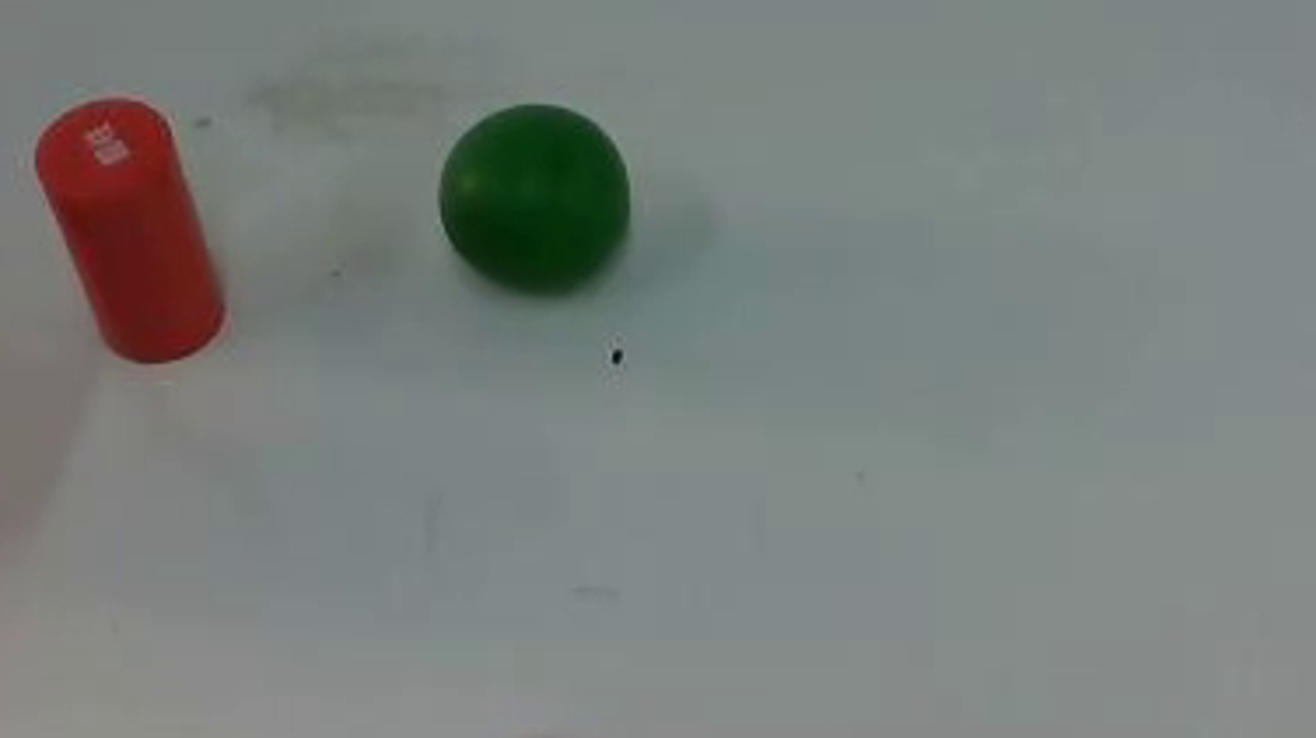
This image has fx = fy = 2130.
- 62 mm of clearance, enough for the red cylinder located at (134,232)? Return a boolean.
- True
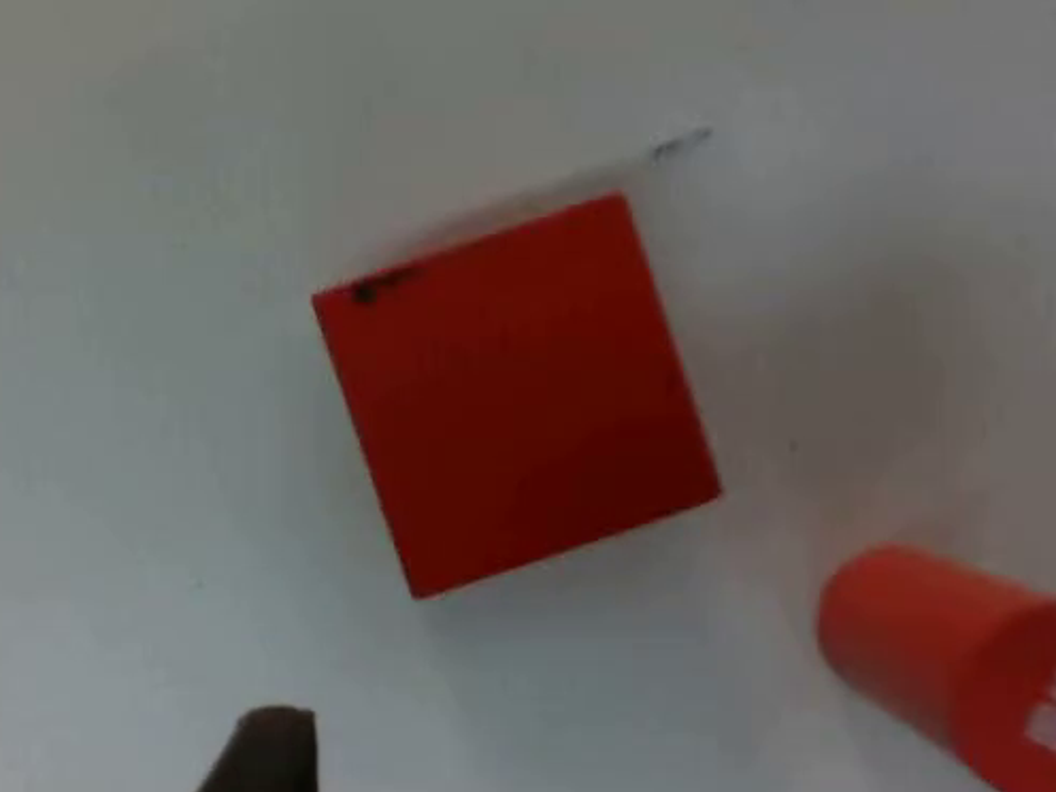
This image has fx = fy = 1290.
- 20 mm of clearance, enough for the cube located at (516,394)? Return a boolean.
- False
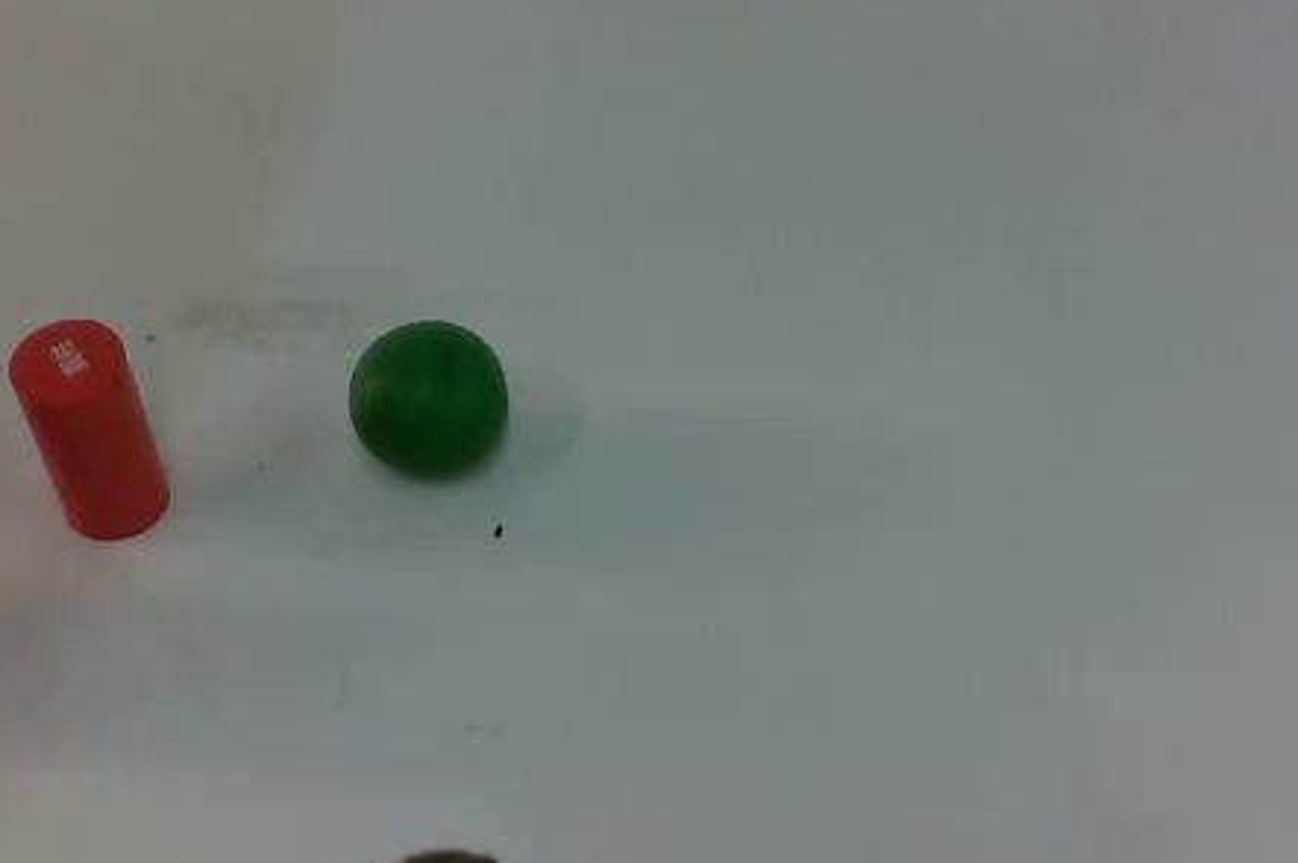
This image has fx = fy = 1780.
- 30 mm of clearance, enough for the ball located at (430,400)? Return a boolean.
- False
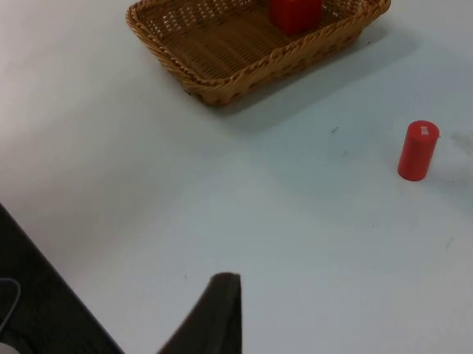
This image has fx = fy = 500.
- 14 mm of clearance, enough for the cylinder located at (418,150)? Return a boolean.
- False
